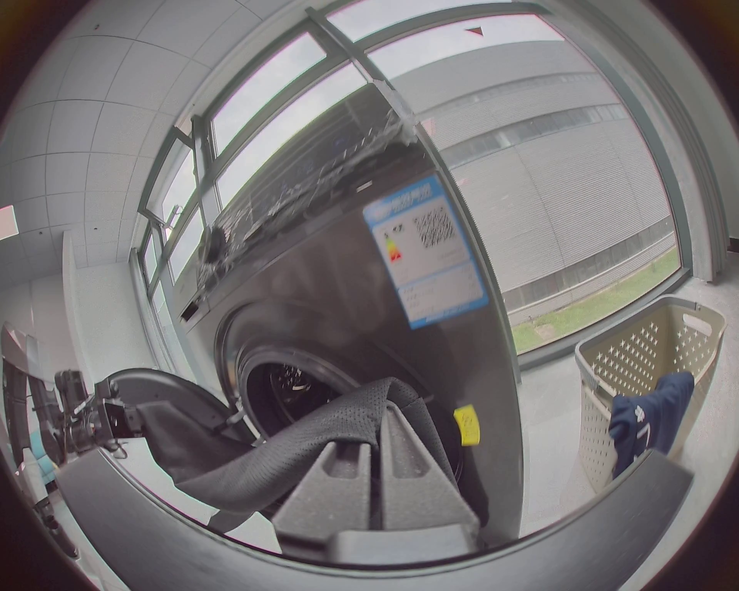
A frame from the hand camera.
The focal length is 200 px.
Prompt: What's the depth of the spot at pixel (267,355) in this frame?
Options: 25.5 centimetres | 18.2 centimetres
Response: 25.5 centimetres

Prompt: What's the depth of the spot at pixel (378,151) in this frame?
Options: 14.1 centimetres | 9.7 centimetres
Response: 14.1 centimetres

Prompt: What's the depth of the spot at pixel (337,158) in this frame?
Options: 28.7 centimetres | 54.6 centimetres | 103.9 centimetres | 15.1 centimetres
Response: 15.1 centimetres

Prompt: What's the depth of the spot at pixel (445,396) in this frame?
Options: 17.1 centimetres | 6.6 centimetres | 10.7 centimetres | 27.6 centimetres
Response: 17.1 centimetres

